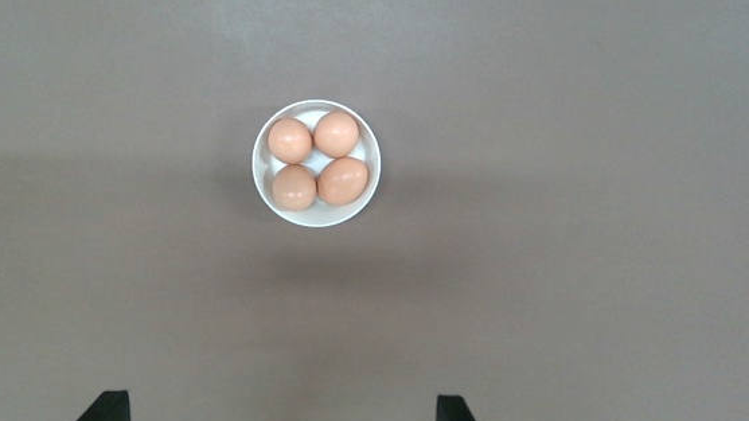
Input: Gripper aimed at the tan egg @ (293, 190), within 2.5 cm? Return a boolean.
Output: False
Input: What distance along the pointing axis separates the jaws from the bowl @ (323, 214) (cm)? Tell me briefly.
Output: 34.6 cm ahead.
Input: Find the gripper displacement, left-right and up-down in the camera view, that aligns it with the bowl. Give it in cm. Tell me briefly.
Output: Shift 1.5 cm to the right and 2.1 cm up.
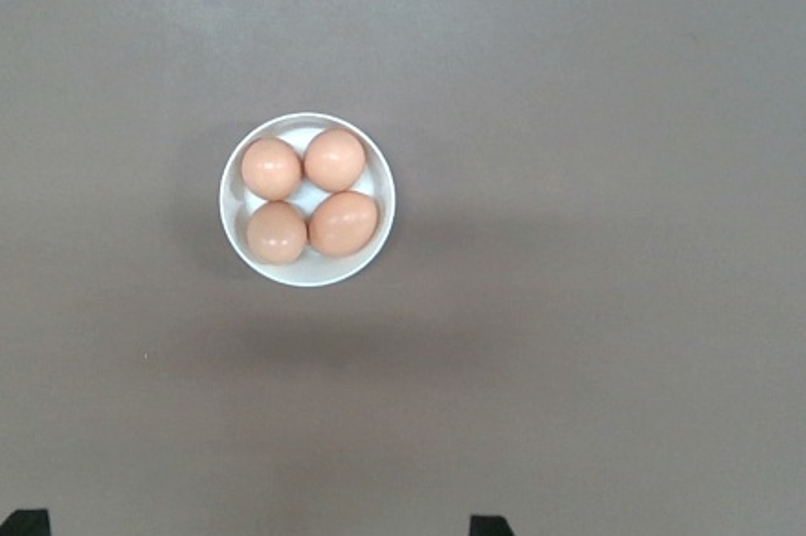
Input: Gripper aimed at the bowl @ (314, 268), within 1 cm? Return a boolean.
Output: False
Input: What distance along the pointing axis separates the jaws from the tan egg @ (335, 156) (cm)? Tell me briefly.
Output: 32.0 cm ahead.
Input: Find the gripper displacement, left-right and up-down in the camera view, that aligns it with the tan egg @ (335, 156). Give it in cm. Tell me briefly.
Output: Shift 2.8 cm to the right and 9.9 cm up.
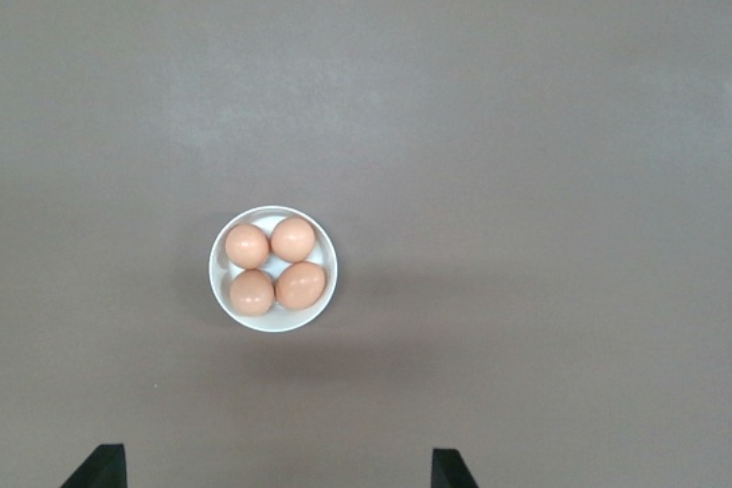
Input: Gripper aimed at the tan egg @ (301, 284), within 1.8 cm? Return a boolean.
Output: True
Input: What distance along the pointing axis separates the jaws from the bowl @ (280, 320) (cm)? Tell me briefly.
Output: 33.8 cm ahead.
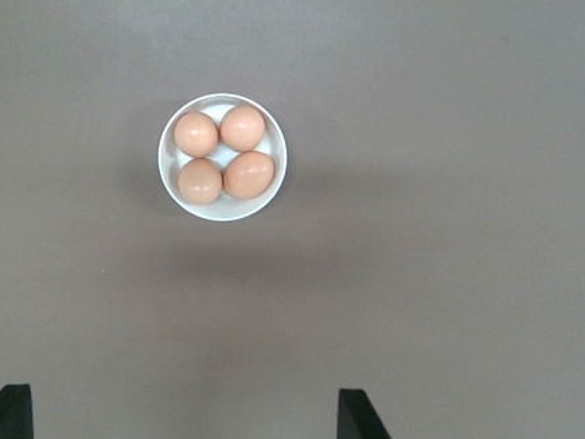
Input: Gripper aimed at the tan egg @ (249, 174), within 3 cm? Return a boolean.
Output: False
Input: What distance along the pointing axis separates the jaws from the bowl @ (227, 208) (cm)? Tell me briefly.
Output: 34.6 cm ahead.
